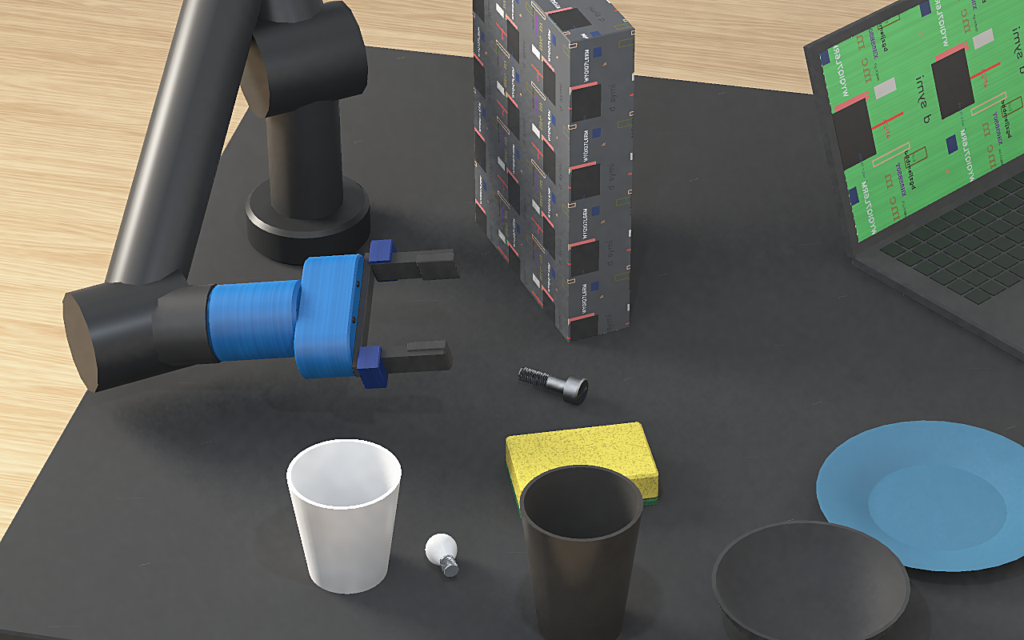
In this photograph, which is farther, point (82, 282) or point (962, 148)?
point (82, 282)

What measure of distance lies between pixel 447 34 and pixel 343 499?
2253mm

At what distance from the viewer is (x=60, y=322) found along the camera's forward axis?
3.891 m

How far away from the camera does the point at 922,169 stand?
104.61 inches

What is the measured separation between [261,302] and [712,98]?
631 millimetres

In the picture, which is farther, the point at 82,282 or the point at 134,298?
the point at 82,282

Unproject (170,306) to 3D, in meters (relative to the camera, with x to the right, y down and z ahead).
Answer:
(-0.268, -0.010, 2.408)

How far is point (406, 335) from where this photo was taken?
2.546 meters

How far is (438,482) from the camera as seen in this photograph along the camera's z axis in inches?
93.84

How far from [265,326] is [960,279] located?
23.76 inches

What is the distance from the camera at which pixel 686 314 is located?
2.569m

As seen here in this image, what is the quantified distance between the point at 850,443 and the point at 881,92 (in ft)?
1.204

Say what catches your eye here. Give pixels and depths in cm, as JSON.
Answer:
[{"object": "cup", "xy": [346, 511], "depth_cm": 221.5}, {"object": "box", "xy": [558, 153], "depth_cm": 245.5}]

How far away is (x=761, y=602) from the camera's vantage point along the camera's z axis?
2257 mm

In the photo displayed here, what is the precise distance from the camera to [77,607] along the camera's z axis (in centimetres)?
226.4

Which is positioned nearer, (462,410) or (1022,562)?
(1022,562)

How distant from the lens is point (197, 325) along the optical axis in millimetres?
2399

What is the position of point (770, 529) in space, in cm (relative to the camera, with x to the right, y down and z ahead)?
(19.1, 15.5, 227.3)
